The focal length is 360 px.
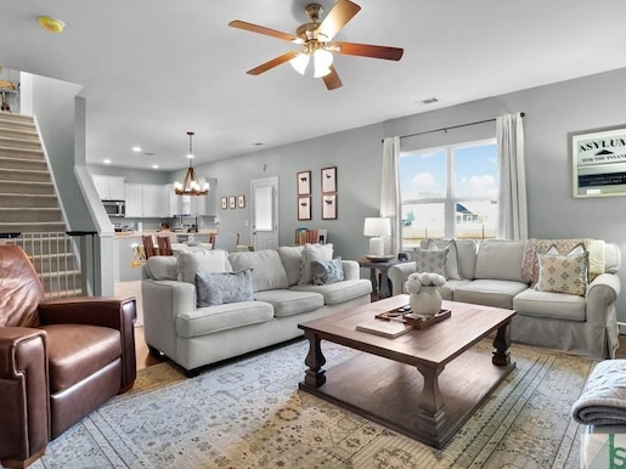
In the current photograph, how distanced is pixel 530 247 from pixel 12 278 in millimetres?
4496

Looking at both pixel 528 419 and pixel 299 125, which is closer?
pixel 528 419

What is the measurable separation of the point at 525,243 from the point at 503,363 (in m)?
1.74

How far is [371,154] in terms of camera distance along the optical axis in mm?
5778

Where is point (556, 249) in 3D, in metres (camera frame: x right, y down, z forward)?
(2.46, 0.15, 3.63)

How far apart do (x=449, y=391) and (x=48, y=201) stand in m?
5.77

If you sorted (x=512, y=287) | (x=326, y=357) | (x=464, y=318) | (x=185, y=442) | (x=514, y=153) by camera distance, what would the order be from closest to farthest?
(x=185, y=442) < (x=464, y=318) < (x=326, y=357) < (x=512, y=287) < (x=514, y=153)

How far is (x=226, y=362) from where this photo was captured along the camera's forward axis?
298 cm

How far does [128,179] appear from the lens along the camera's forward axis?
10107 millimetres

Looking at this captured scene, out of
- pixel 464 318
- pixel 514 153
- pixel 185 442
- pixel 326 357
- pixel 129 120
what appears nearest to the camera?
pixel 185 442

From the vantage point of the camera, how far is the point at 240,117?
17.5ft

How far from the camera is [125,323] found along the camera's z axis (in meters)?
2.39

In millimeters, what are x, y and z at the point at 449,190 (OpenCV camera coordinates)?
(1916, -630, 5046)

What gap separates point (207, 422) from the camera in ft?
6.88

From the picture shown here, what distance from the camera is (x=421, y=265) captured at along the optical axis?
13.7 ft

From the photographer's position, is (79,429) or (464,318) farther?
(464,318)

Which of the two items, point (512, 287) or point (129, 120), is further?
point (129, 120)

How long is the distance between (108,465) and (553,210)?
4.66 m

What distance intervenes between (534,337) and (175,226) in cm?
993

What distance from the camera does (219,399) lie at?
2.37 metres

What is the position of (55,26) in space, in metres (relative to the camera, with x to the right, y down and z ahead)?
(-1.97, -1.60, 2.74)

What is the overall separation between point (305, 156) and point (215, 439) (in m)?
5.53

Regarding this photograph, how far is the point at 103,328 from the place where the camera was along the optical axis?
2.29 metres
